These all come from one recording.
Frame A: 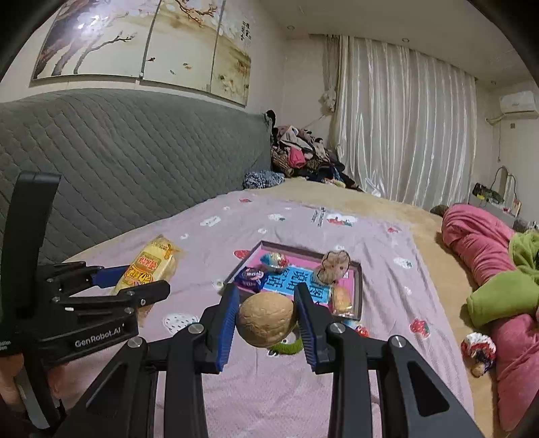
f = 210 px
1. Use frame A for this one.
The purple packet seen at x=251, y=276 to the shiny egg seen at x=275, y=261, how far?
0.077 metres
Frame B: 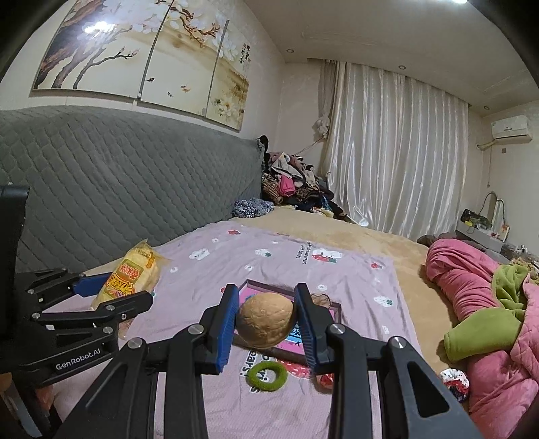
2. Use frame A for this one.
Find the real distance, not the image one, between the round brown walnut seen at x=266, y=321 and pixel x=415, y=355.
0.073 metres
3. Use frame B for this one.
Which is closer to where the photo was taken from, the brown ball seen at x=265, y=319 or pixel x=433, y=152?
the brown ball seen at x=265, y=319
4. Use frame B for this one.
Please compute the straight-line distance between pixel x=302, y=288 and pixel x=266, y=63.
2.776 metres
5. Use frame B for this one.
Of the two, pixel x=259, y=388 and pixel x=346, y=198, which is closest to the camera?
pixel x=259, y=388
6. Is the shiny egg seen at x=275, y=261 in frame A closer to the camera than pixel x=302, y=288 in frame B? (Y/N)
N
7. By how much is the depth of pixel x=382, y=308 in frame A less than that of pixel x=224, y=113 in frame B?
1.090 metres
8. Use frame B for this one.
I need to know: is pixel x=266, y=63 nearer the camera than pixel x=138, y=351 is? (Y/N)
N
